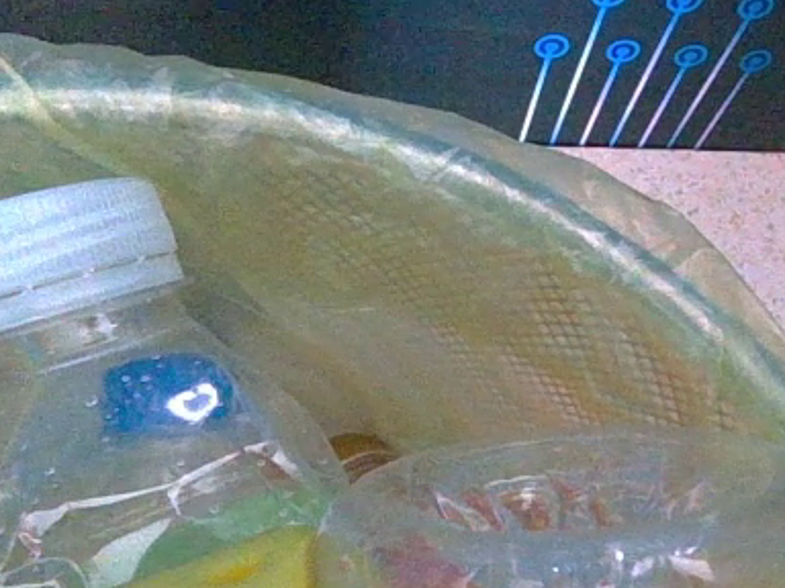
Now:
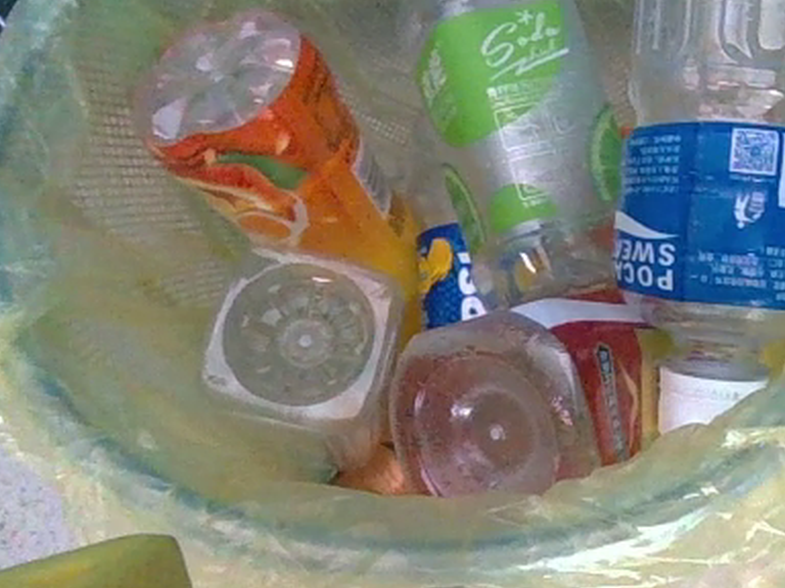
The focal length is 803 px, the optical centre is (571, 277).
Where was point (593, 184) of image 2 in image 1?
out of view
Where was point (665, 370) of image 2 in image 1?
out of view
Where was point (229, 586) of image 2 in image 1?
out of view
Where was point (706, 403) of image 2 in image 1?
out of view
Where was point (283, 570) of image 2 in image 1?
out of view
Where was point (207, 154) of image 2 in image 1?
out of view
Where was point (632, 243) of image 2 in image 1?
out of view
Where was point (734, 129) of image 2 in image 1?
out of view
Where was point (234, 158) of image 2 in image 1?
out of view
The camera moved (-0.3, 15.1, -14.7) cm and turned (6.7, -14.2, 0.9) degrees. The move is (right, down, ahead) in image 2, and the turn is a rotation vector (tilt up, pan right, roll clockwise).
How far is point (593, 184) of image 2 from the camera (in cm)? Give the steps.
In image 1: out of view, so can't triangulate
Depth ≈ 25.6 cm
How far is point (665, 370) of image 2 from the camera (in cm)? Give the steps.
In image 1: out of view, so can't triangulate
Depth ≈ 22.7 cm
